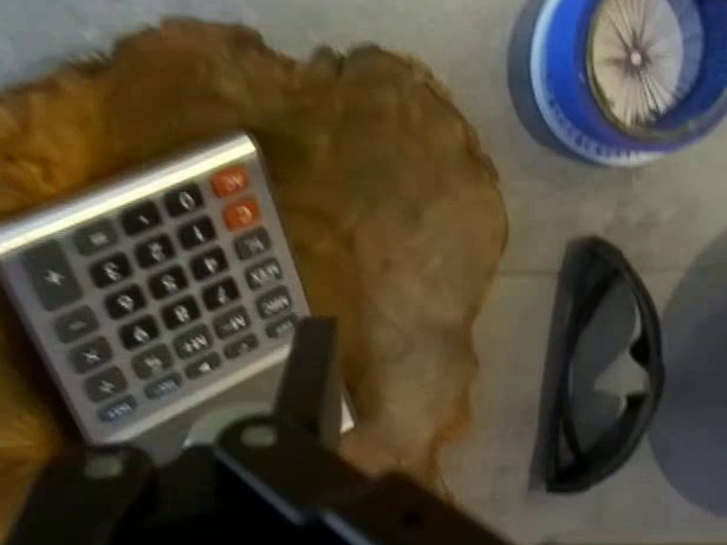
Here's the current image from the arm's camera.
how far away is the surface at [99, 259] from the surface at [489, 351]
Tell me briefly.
Measured in 3D, the distance from the surface at [489, 351] to the surface at [99, 259] is 19.4 cm.
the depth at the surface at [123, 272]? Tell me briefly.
The camera is separated from the surface at [123, 272] by 34.1 cm.
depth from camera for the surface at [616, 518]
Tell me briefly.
Looking through the camera, the surface at [616, 518] is about 48.3 cm away.
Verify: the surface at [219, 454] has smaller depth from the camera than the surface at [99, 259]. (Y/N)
Y
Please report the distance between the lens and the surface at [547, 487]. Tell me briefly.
The surface at [547, 487] lies at roughly 45.9 cm from the camera.
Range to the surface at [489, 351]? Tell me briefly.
The surface at [489, 351] appears at a camera distance of 43.1 cm.
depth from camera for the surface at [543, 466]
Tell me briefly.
The surface at [543, 466] is at a depth of 45.8 cm.
